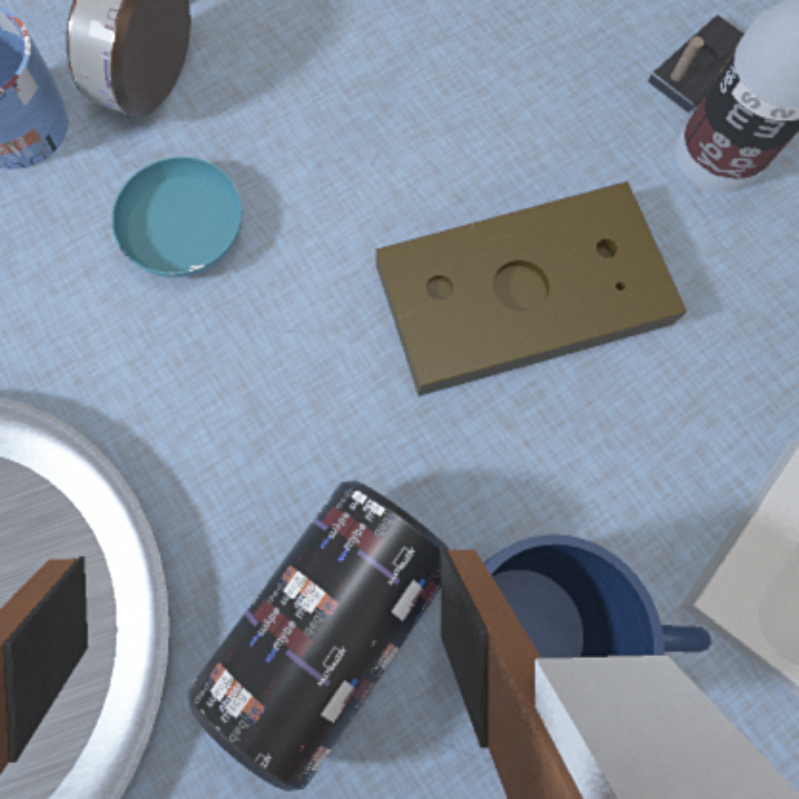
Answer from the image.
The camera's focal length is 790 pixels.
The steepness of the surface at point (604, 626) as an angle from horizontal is 84°.
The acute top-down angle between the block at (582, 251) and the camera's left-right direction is 17°.
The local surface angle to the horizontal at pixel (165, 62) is 90°.
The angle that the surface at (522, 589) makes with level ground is 0°.
